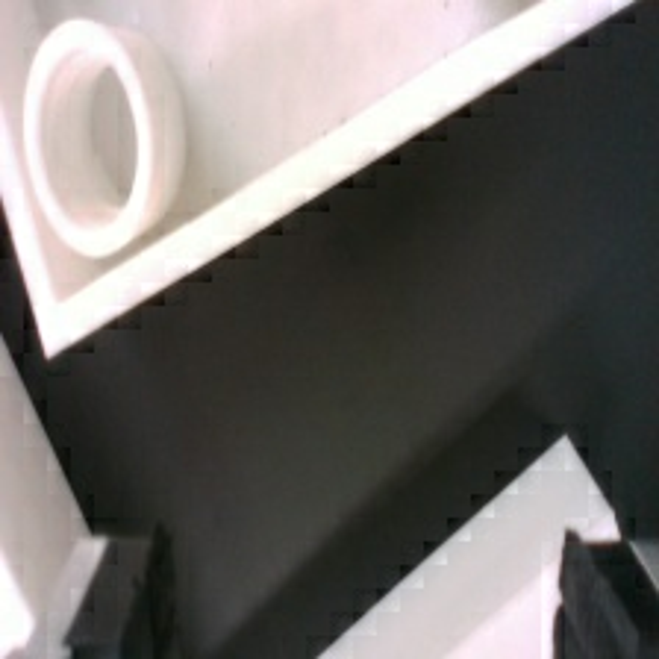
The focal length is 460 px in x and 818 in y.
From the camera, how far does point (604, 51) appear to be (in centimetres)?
13.5

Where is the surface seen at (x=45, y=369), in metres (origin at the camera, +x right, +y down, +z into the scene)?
(-0.094, 0.008, 0.153)

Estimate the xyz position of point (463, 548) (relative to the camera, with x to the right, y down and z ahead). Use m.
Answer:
(0.042, 0.041, 0.151)

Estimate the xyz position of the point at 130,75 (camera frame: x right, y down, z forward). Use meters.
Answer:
(-0.049, -0.034, 0.112)

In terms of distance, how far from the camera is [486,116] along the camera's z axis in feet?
0.45

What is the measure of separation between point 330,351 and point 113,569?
0.08 metres

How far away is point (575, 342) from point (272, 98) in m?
0.10

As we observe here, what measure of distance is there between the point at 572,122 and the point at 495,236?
28mm

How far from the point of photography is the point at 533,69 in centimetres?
13.5

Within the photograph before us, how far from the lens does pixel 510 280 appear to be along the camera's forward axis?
144 millimetres

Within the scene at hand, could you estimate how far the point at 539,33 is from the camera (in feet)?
0.35

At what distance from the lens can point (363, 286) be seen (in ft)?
0.48

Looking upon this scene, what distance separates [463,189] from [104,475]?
0.13m

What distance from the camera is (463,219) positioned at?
0.14 meters

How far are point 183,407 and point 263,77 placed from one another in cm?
6.5

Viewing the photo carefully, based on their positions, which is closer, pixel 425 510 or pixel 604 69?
pixel 604 69

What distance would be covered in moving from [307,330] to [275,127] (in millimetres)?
37

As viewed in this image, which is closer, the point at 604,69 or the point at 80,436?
the point at 604,69

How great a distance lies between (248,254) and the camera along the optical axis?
14.6cm

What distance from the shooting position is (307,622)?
0.16m
